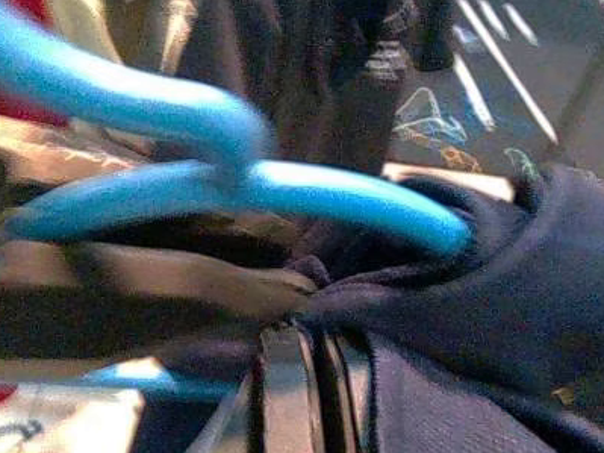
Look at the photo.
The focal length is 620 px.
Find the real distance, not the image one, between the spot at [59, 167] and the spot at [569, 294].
around 7.9 centimetres
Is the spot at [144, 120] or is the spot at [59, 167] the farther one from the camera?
the spot at [59, 167]
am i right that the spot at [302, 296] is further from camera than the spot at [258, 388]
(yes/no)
yes
